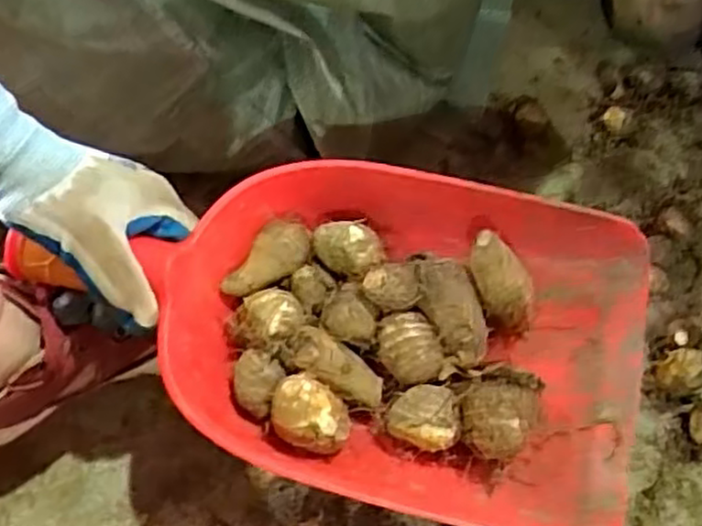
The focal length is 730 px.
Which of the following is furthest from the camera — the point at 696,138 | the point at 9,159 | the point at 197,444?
the point at 696,138

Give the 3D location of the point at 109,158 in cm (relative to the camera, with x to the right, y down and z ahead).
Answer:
(-13.0, -5.6, 39.0)

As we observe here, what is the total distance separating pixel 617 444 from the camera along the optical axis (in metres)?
0.358

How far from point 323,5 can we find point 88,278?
0.221 m

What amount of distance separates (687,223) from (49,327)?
1.386 ft

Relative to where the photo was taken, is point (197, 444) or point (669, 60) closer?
point (197, 444)

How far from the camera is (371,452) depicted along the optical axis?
1.242 feet

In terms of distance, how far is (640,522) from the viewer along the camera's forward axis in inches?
17.35

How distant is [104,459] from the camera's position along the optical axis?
470 mm

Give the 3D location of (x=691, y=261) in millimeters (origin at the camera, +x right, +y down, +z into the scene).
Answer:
(237, -1, 506)

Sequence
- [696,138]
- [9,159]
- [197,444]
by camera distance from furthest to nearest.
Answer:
1. [696,138]
2. [197,444]
3. [9,159]

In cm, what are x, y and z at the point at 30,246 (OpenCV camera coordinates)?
(-16.6, -0.9, 37.7)

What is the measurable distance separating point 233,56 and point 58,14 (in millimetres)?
116

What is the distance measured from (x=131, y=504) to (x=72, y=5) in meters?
0.311

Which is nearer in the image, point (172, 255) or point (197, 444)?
point (172, 255)

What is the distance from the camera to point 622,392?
37.1 centimetres

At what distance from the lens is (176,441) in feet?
1.562

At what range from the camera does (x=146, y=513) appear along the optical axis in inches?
18.02

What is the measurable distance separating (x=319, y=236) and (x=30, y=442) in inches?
9.78

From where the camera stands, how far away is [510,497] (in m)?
0.356

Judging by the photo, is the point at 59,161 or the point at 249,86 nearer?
the point at 59,161

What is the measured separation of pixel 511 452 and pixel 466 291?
0.084 meters

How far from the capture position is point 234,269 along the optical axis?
0.414m
